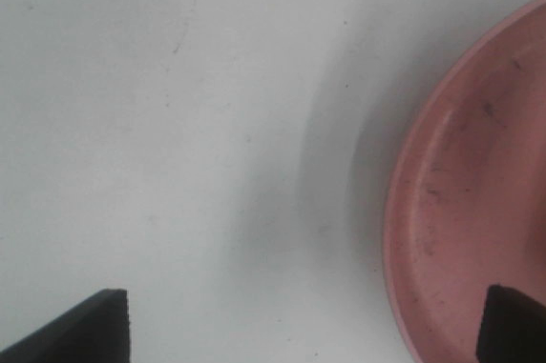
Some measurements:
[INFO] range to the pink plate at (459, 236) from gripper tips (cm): 12
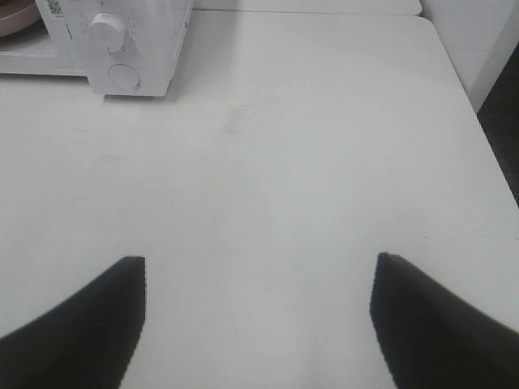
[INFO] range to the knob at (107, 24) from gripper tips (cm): 38
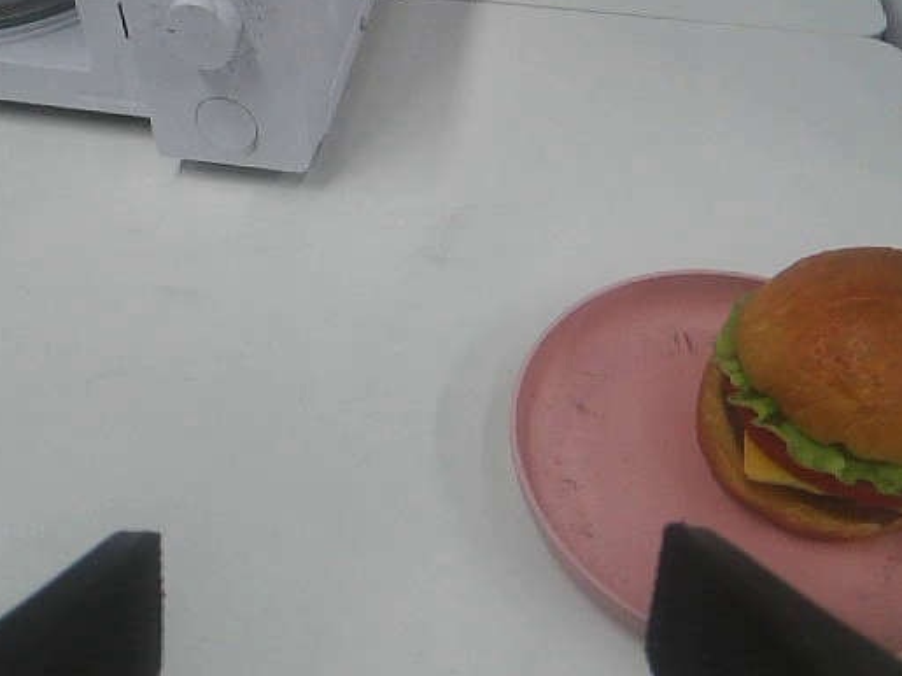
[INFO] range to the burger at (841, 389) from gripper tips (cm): 27
